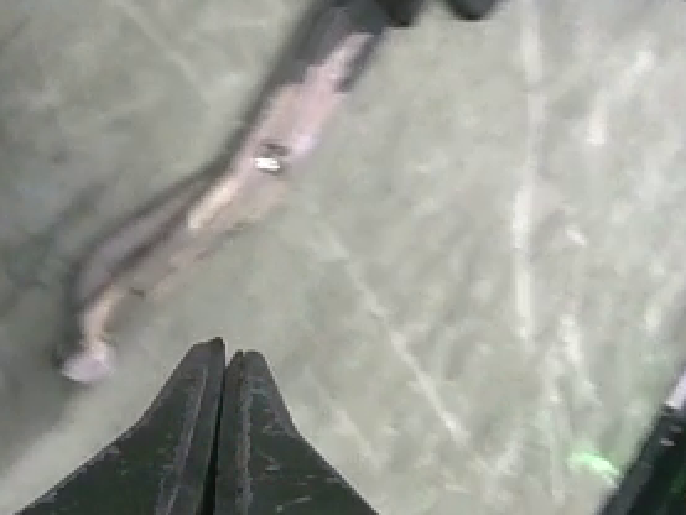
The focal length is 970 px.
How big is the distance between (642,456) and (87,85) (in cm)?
24.3

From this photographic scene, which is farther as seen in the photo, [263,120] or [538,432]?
[538,432]

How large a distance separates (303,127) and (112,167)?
0.045 m

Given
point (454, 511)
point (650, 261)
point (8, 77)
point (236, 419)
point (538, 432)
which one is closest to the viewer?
point (236, 419)

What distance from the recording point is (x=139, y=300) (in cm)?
17.3

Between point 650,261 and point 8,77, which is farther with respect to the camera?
point 650,261

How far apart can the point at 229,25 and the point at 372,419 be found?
98mm

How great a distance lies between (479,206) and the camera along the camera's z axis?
0.795 feet

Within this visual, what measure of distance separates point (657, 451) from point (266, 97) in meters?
0.215

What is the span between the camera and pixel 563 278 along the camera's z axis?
0.907 feet

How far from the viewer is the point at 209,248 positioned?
0.598 feet

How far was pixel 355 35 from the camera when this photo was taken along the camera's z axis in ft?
0.660

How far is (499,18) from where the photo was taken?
235 mm

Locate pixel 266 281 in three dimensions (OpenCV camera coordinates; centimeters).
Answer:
(-1.6, 0.5, 19.4)

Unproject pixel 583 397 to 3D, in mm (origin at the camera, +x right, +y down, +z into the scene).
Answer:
(71, 42, 296)

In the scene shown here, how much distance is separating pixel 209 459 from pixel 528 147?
174mm

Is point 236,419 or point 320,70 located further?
point 320,70

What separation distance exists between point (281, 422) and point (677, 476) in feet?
0.846

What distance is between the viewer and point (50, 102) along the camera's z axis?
0.154 metres

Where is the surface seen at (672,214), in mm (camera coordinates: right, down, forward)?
(105, -14, 318)

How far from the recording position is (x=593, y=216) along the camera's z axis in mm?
282

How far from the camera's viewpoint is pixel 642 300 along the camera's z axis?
0.314 m

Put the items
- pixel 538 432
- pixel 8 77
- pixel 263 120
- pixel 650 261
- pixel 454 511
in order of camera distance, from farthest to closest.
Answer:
pixel 650 261, pixel 538 432, pixel 454 511, pixel 263 120, pixel 8 77
